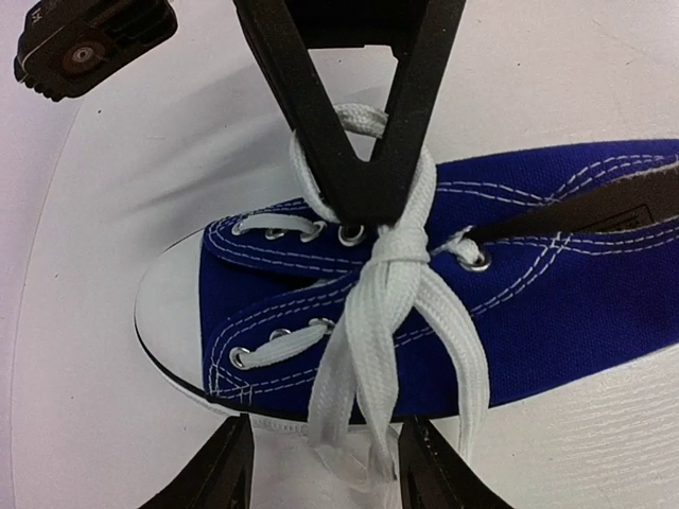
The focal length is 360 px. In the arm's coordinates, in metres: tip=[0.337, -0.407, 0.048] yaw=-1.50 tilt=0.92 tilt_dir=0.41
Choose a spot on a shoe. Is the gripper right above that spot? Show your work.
Shoe: at (553, 249)
Where the gripper would land: (377, 419)
Gap right in the picture ≈ 0.066 m
Gap up in the picture ≈ 0.043 m
Picture right, in the arm's axes = (cos(yaw), sin(yaw)) = (cos(-1.50), sin(-1.50)) = (0.071, -0.997)
Picture up, in the arm's axes = (-sin(yaw), cos(yaw)) = (0.997, 0.071)
Move = gap right * picture right + gap up * picture up = 0.066 * (0.071, -0.997) + 0.043 * (0.997, 0.071) = (0.048, -0.063) m
Goal = tip + move = (0.337, -0.407) + (0.048, -0.063) = (0.385, -0.470) m
Distance to move = sqrt(0.048^2 + (-0.063)^2) = 0.079 m
Lined up (within 0.02 m)? 0.079 >= 0.02, so no
